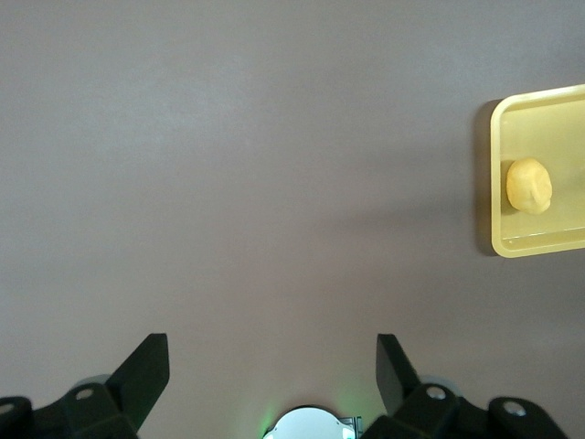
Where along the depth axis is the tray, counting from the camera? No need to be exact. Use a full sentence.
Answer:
From the viewpoint of this photo, the tray is 60 centimeters away.
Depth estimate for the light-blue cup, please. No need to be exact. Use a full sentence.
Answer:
This photo doesn't show any light-blue cup.
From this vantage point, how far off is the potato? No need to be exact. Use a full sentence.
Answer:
Judging by eye, the potato is 55 centimeters from the camera.
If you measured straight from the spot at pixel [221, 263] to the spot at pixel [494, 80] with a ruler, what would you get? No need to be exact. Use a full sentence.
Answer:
The estimated distance from the spot at pixel [494, 80] to the spot at pixel [221, 263] is 54 centimeters.
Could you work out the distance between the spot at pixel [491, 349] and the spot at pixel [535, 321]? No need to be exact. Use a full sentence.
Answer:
The direct distance between the spot at pixel [491, 349] and the spot at pixel [535, 321] works out to 9 centimeters.
